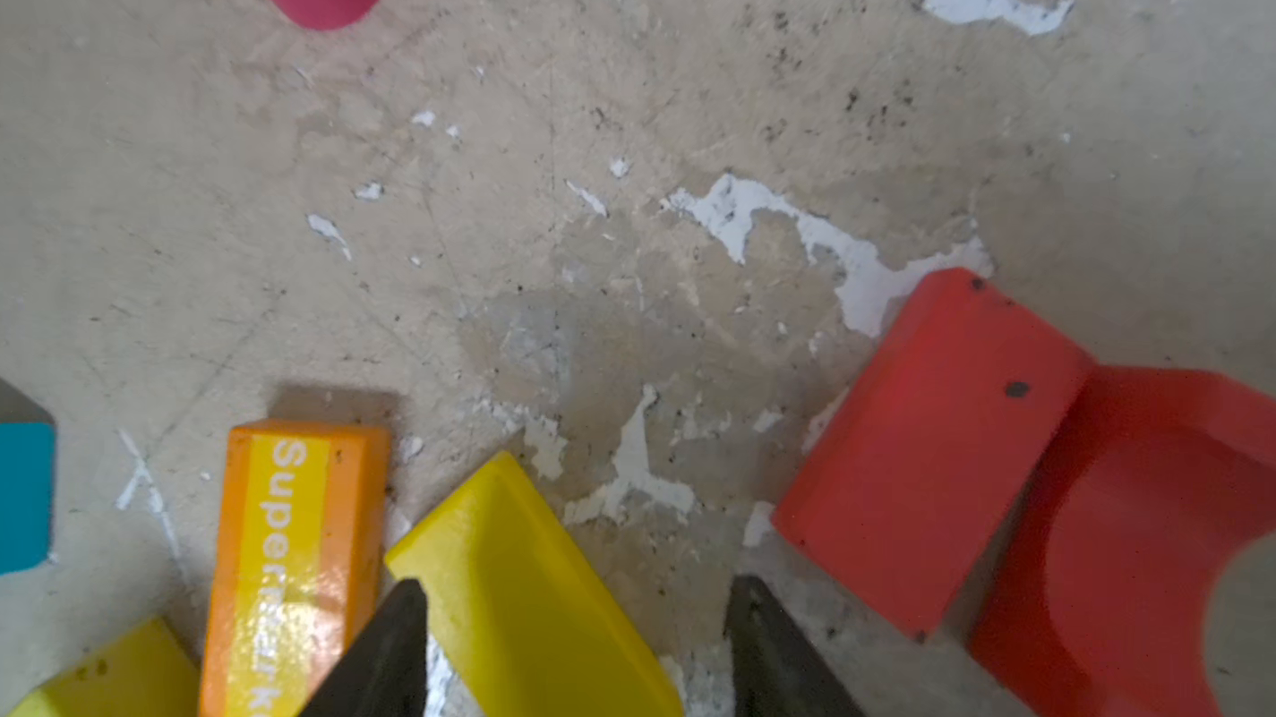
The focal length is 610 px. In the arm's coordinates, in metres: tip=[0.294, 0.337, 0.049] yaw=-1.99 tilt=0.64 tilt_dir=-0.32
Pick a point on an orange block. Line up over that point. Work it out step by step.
Orange block: pixel (292, 575)
Spot straight below the gripper: (577, 574)
Error right in the picture ≈ -0.055 m
Error up in the picture ≈ 0.001 m
Picture right, in the arm's axes = (cos(yaw), sin(yaw)) = (cos(-1.99), sin(-1.99)) = (-0.407, -0.913)
Picture up, in the arm's axes = (-sin(yaw), cos(yaw)) = (0.913, -0.407)
Move = error right × picture right + error up × picture up = -0.055 × (-0.407, -0.913) + 0.001 × (0.913, -0.407) = (0.023, 0.050) m
Goal = tip + move = (0.294, 0.337) + (0.023, 0.050) = (0.317, 0.387) m
Distance to move = √(0.023² + 0.050²) = 0.055 m
Lined up before the move (within 0.02 m)? 0.055 ≥ 0.02, so no
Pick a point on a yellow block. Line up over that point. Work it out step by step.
Yellow block: pixel (535, 632)
Spot straight below the gripper: (577, 574)
Error right in the picture ≈ -0.008 m
Error up in the picture ≈ -0.009 m
Picture right, in the arm's axes = (cos(yaw), sin(yaw)) = (cos(-1.99), sin(-1.99)) = (-0.407, -0.913)
Picture up, in the arm's axes = (-sin(yaw), cos(yaw)) = (0.913, -0.407)
Move = error right × picture right + error up × picture up = -0.008 × (-0.407, -0.913) + (-0.009) × (0.913, -0.407) = (-0.005, 0.011) m
Goal = tip + move = (0.294, 0.337) + (-0.005, 0.011) = (0.289, 0.348) m
Distance to move = √((-0.005)² + 0.011²) = 0.012 m
Lined up before the move (within 0.02 m)? 0.012 < 0.02, so yes
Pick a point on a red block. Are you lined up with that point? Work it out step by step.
Red block: pixel (927, 447)
Spot straight below the gripper: (577, 574)
Error right in the picture ≈ 0.065 m
Error up in the picture ≈ 0.023 m
Picture right, in the arm's axes = (cos(yaw), sin(yaw)) = (cos(-1.99), sin(-1.99)) = (-0.407, -0.913)
Picture up, in the arm's axes = (-sin(yaw), cos(yaw)) = (0.913, -0.407)
Move = error right × picture right + error up × picture up = 0.065 × (-0.407, -0.913) + 0.023 × (0.913, -0.407) = (-0.005, -0.069) m
Goal = tip + move = (0.294, 0.337) + (-0.005, -0.069) = (0.289, 0.268) m
Distance to move = √((-0.005)² + (-0.069)²) = 0.069 m
Lined up (within 0.02 m)? 0.069 ≥ 0.02, so no
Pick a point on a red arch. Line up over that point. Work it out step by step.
Red arch: pixel (1166, 575)
Spot straight below the gripper: (577, 574)
Error right in the picture ≈ 0.109 m
Error up in the picture ≈ 0.001 m
Picture right, in the arm's axes = (cos(yaw), sin(yaw)) = (cos(-1.99), sin(-1.99)) = (-0.407, -0.913)
Picture up, in the arm's axes = (-sin(yaw), cos(yaw)) = (0.913, -0.407)
Move = error right × picture right + error up × picture up = 0.109 × (-0.407, -0.913) + 0.001 × (0.913, -0.407) = (-0.043, -0.100) m
Goal = tip + move = (0.294, 0.337) + (-0.043, -0.100) = (0.251, 0.237) m
Distance to move = √((-0.043)² + (-0.100)²) = 0.109 m
Lined up before the move (within 0.02 m)? 0.109 ≥ 0.02, so no
